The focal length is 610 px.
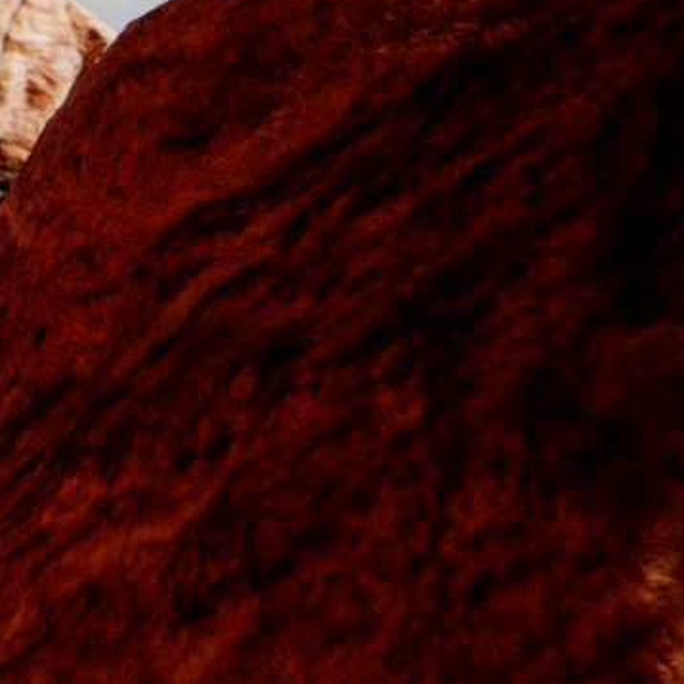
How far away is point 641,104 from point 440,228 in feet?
2.90

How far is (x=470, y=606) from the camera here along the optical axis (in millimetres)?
1589

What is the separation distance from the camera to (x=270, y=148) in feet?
8.94

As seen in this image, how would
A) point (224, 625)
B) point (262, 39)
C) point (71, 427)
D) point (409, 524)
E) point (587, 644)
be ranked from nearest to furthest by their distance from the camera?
point (587, 644), point (409, 524), point (224, 625), point (262, 39), point (71, 427)

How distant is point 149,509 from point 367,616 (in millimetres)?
1027

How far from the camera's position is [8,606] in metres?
2.76

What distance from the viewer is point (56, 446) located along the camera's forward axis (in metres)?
3.06

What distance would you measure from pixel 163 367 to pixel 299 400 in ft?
2.55

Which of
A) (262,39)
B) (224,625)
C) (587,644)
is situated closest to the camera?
(587,644)

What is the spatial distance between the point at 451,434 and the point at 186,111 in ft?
6.42

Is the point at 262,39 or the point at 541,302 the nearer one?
the point at 541,302

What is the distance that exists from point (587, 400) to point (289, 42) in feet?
6.81

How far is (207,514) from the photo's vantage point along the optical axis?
2227 millimetres

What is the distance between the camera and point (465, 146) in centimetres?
232

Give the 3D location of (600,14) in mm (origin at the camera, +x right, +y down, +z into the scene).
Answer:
(1070, -1363, 2272)

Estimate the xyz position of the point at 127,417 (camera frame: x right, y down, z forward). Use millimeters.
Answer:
(-842, 285, 2710)

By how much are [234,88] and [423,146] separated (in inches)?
37.5

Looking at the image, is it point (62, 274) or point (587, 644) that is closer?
point (587, 644)

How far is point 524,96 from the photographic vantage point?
7.60ft

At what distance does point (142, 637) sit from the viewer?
225 centimetres

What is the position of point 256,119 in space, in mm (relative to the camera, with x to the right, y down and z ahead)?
(-367, -1006, 2743)

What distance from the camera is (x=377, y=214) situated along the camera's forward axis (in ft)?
7.58
